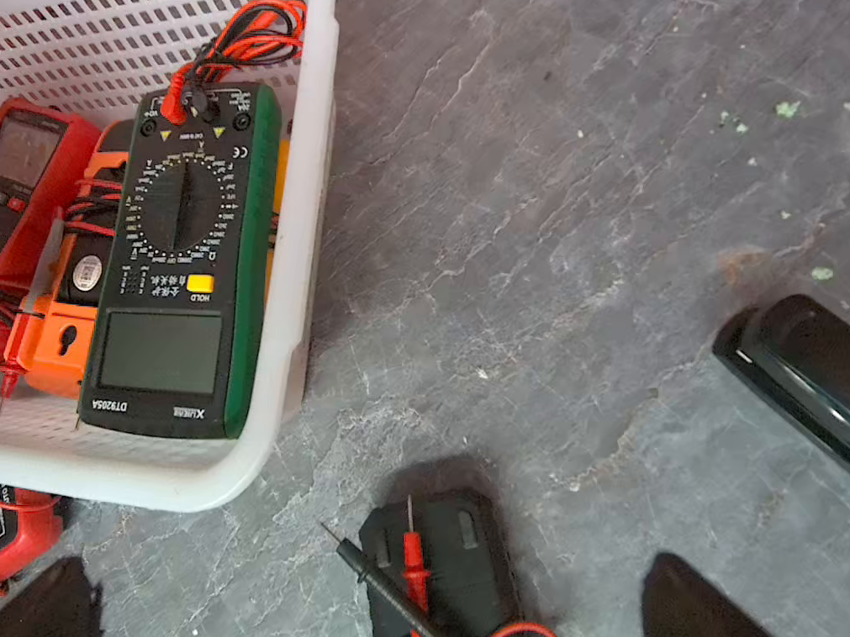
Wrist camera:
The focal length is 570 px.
[request] If someone looked at this image through the back of the sheet, on which side of the orange multimeter near (36, 334) would they see the green-edged multimeter near (181, 264), left or right? Return JSON.
[reply] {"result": "left"}
[request] Would shifting the gripper slightly leftward, as seen by the camera, bring it nearer to the green-edged multimeter near (181, 264)? Return JSON.
[reply] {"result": "yes"}
[request] Scanning the image from left to right, would you reach the orange multimeter near (36, 334) before or after the gripper? Return JSON.
[reply] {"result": "before"}
